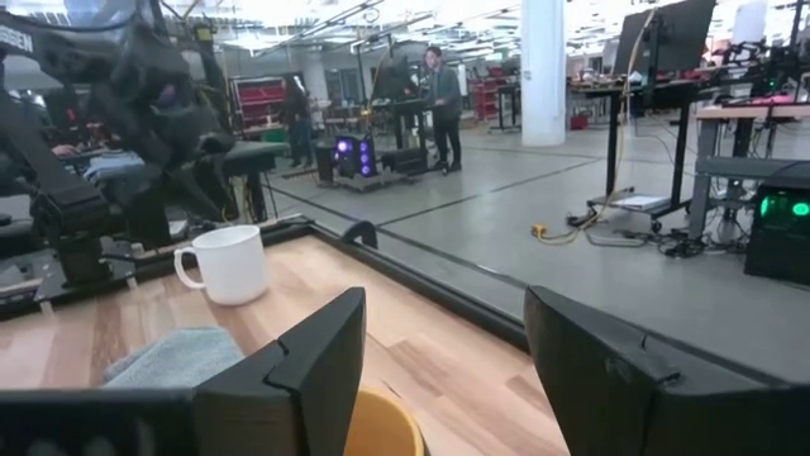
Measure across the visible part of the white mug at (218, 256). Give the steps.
True size ≈ 10.5 cm
Edges: (215, 230), (225, 304)
Apparent size = √((225 − 215)² + (304 − 230)²) = 75 px
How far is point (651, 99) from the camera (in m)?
2.836
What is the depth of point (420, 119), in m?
5.133
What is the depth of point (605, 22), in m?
5.495
